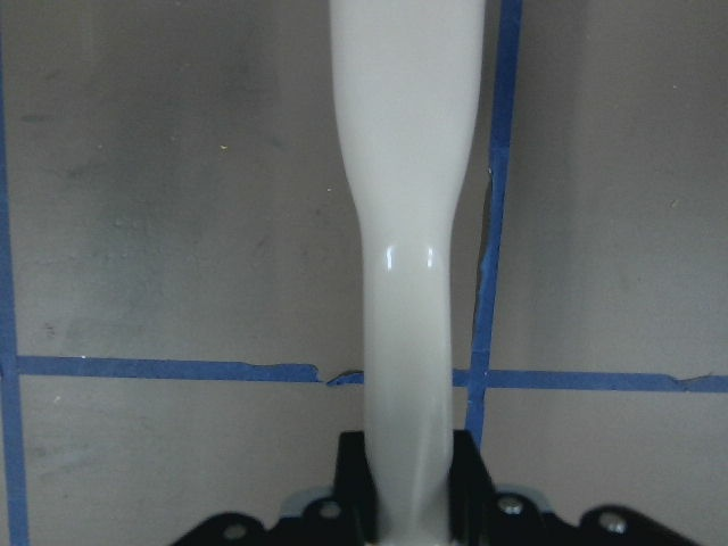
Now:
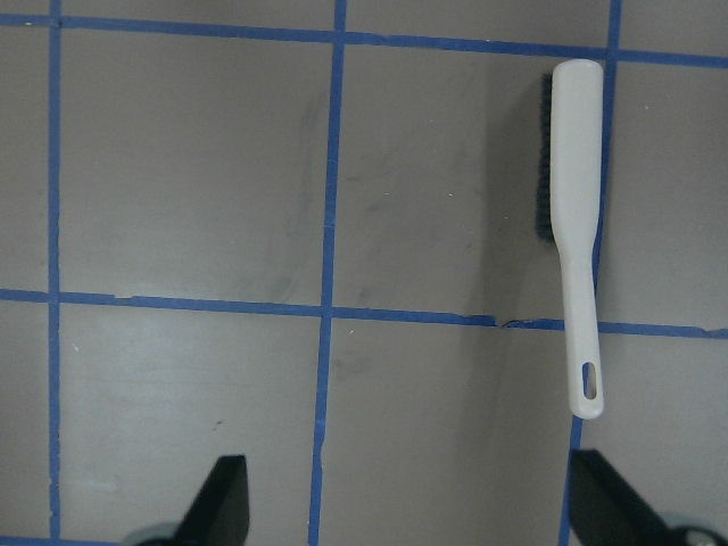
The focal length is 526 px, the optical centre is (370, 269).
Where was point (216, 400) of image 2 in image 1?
out of view
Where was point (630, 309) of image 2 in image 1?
[551, 348]
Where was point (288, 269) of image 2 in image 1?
out of view
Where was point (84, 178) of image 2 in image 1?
out of view
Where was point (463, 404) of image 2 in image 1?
[268, 512]
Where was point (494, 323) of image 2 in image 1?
[315, 377]
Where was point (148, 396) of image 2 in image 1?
out of view
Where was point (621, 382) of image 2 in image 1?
[536, 468]
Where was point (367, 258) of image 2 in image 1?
[73, 268]
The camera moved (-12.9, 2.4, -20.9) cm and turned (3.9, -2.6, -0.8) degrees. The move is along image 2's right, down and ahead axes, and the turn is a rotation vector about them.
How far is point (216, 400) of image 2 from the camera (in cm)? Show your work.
In image 1: out of view, so can't triangulate
Estimated depth ≈ 48.1 cm
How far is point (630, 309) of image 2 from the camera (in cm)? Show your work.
In image 1: (551, 348)
Lens distortion: small
Corrected for the turn = (551, 348) rotated by (-3.9, 2.6, 0.8) degrees = (579, 390)
Shift in y = 390 - 309 = 81 px
Pixels from centre = 390 - 269 = 121 px
Depth = (focal length × move down - pixels from centre × move ahead) / shift = (526 × 2.4 - 121 × (-20.9)) / 81 = (1262.4 - (-2528.9)) / 81 = 3791.3 / 81 = 46.8 cm
